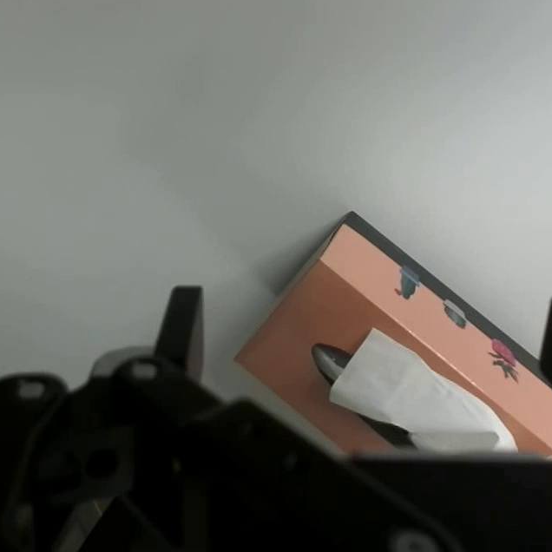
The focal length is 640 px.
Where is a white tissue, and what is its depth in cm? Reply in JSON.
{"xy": [387, 385], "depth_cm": 41.8}
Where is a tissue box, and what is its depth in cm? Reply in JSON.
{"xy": [360, 290], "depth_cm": 44.5}
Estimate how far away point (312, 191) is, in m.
0.557
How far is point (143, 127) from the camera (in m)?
0.587
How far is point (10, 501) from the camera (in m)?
0.083
